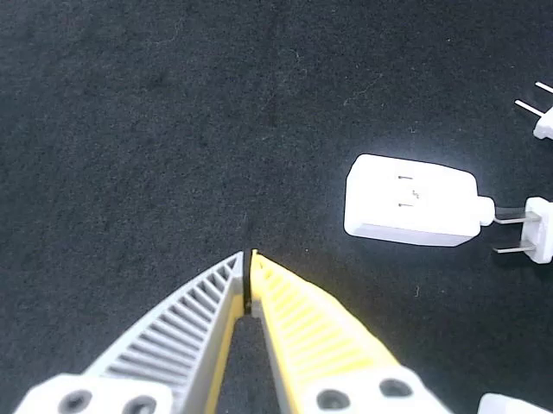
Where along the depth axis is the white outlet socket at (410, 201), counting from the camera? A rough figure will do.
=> Roughly 15 cm from the viewpoint.
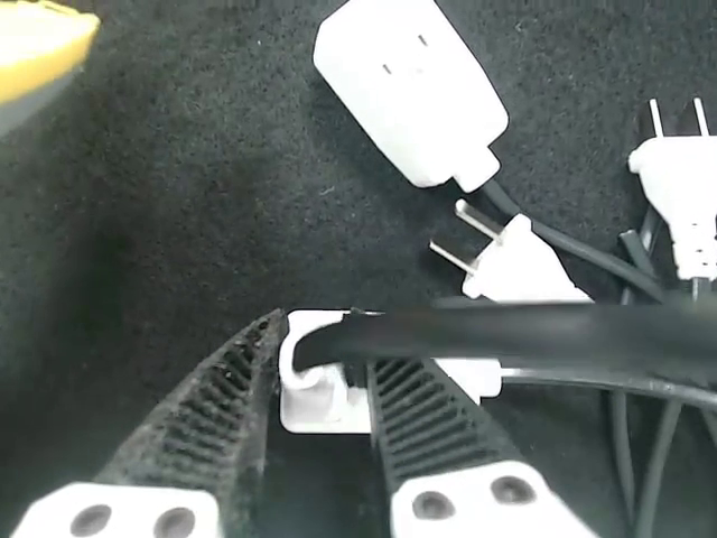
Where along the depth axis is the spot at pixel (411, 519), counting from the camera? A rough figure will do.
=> Roughly 7 cm from the viewpoint.
